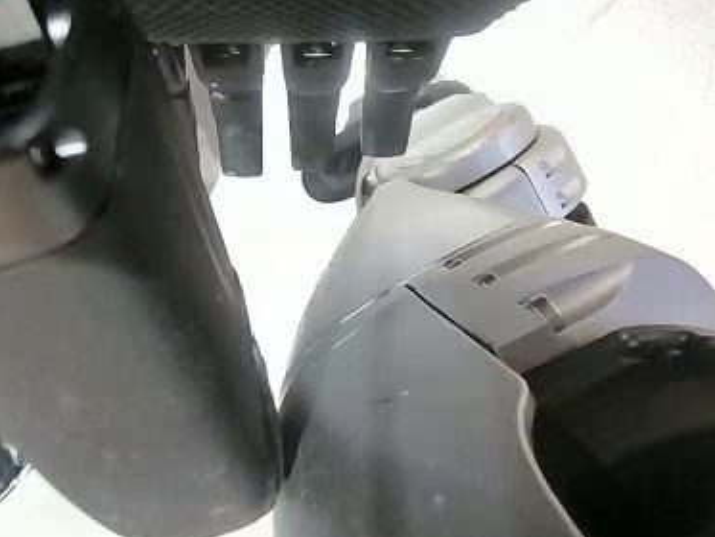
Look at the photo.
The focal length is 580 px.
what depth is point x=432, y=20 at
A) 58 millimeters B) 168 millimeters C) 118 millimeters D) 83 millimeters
D

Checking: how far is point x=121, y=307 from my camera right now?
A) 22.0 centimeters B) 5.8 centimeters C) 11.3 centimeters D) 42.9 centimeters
B

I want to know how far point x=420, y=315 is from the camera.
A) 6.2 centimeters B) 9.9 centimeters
B

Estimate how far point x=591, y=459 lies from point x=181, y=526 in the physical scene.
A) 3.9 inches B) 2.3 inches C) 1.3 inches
B

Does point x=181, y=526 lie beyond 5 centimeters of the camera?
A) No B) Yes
B

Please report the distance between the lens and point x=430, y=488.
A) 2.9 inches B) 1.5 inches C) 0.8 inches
A

